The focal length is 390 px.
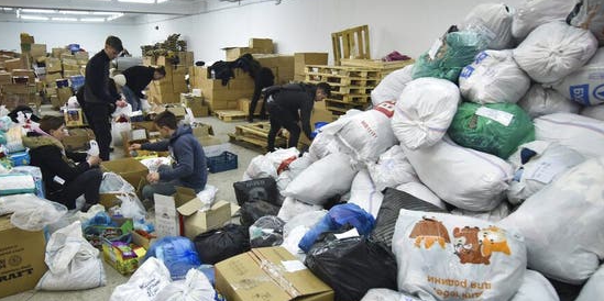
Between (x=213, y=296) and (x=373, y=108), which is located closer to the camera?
(x=213, y=296)

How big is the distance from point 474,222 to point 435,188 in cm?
59

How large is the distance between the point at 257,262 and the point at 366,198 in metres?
0.86

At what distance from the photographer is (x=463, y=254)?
1.38m

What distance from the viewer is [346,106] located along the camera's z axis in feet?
18.8

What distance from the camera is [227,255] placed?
91.4 inches

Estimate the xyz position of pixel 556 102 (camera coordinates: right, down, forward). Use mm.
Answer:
(1379, -260, 2110)

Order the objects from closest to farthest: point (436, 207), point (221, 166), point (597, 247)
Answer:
point (597, 247) < point (436, 207) < point (221, 166)

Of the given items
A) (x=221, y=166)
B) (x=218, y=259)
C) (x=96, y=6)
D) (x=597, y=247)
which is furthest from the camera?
(x=96, y=6)

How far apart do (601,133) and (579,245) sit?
2.46ft

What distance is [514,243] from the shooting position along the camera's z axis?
1.38 metres

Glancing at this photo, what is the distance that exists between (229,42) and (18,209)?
970 centimetres

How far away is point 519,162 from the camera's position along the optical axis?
1916 millimetres

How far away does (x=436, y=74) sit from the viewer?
2.37 m

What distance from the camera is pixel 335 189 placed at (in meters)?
2.67

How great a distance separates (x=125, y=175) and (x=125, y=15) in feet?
55.5

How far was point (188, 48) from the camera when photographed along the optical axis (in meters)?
14.0

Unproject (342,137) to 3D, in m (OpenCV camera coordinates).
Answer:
(0.27, -0.08, 2.59)

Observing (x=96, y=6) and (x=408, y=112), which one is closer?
(x=408, y=112)

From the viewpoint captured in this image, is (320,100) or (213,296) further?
(320,100)

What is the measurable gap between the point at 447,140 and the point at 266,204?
141 centimetres

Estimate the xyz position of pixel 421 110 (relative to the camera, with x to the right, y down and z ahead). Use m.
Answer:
(0.62, -0.21, 2.03)

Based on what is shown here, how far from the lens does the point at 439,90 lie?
2.05 meters
